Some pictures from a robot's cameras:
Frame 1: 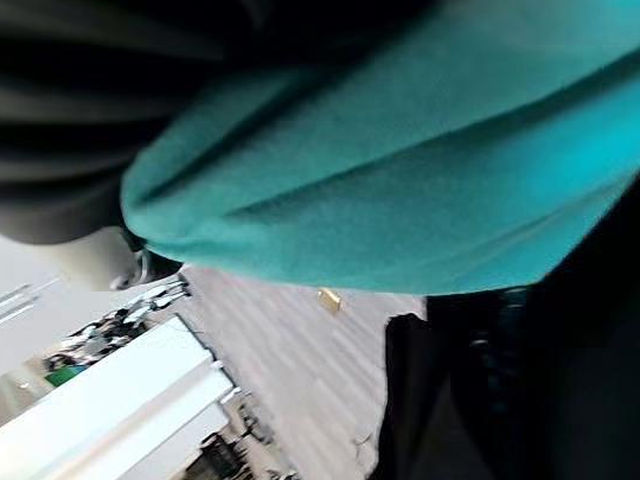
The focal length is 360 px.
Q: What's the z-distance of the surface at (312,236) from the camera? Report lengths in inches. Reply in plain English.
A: From the lens, the surface at (312,236) is about 3.6 in away.
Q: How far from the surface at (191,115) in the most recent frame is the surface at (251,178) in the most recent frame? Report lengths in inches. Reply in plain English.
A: Going straight from the surface at (251,178) in the most recent frame to the surface at (191,115) in the most recent frame covers 0.7 in.
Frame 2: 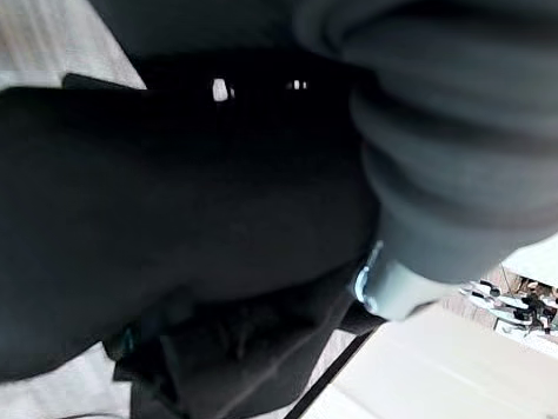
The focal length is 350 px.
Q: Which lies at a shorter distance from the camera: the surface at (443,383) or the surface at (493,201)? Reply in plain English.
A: Between the surface at (443,383) and the surface at (493,201), the one that comes first in depth is the surface at (493,201).
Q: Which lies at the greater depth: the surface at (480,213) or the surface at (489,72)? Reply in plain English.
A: In this photo, of the surface at (480,213) and the surface at (489,72), the more distant one is the surface at (480,213).
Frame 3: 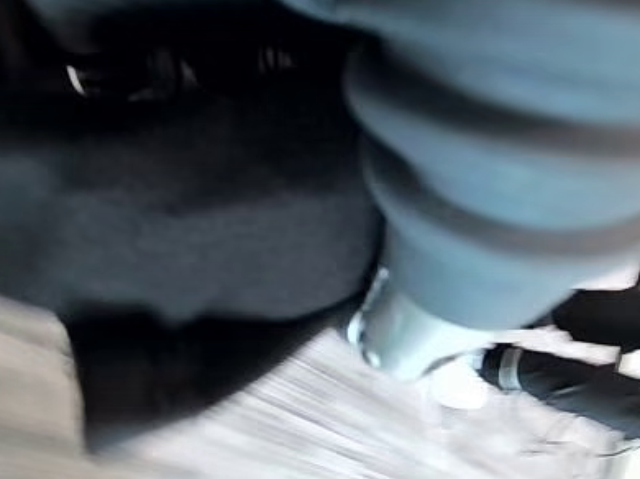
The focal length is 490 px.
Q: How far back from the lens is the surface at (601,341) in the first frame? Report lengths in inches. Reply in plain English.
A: From where the picture was taken, the surface at (601,341) in the first frame is about 7.1 in away.
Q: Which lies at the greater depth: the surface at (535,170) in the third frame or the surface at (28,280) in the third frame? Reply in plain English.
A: Comparing the surface at (28,280) in the third frame and the surface at (535,170) in the third frame, the more distant object is the surface at (28,280) in the third frame.
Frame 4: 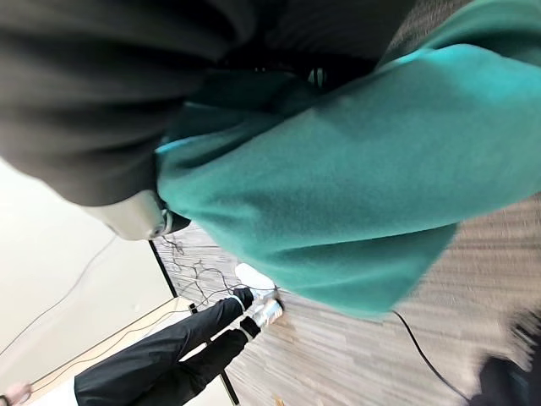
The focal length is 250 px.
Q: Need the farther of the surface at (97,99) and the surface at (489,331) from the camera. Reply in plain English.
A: Given the surface at (97,99) and the surface at (489,331), the farther one from the lens is the surface at (489,331).
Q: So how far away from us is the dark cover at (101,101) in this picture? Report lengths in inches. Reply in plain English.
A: From the lens, the dark cover at (101,101) is about 2.7 in away.
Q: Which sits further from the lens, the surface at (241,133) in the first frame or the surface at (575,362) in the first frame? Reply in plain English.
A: Ranking the surface at (575,362) in the first frame and the surface at (241,133) in the first frame by depth, the farther comes out as the surface at (575,362) in the first frame.
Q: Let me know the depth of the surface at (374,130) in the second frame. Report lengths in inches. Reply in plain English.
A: The distance between the lens and the surface at (374,130) in the second frame is 3.4 in.
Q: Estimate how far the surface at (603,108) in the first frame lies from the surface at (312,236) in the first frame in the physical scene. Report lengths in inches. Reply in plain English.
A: The surface at (312,236) in the first frame and the surface at (603,108) in the first frame sit about 3.0 in from each other.
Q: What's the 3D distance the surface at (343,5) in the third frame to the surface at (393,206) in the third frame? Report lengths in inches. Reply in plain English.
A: Taking depth into account, the surface at (343,5) in the third frame and the surface at (393,206) in the third frame are 1.4 in apart.
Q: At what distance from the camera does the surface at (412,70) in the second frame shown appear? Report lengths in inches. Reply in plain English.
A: The surface at (412,70) in the second frame shown has a depth from the camera of 2.8 in.
